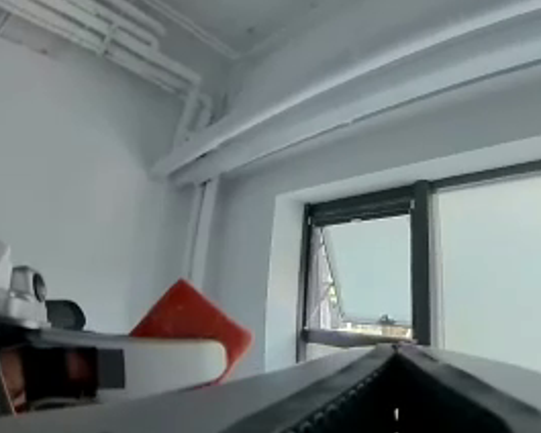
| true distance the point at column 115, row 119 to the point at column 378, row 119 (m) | 2.15 |
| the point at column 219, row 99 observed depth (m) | 2.81 |
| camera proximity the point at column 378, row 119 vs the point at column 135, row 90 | point at column 378, row 119 |
